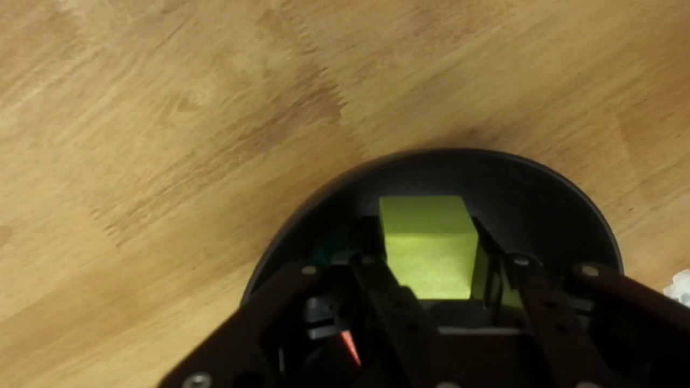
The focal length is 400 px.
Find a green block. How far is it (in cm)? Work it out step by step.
Position in the image: (429, 232)
Edges: (428, 196), (428, 298)
Size in pixels = 298 - 196 = 102 px
True size: about 3.8 cm
Distance = focal length * true size / size in pixels = 400 * 3.8 / 102 = 14.9 cm
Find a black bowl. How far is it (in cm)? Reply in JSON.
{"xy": [542, 220], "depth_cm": 18.0}
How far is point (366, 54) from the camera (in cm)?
18.8
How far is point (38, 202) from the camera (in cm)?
18.7
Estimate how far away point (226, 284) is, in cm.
21.6
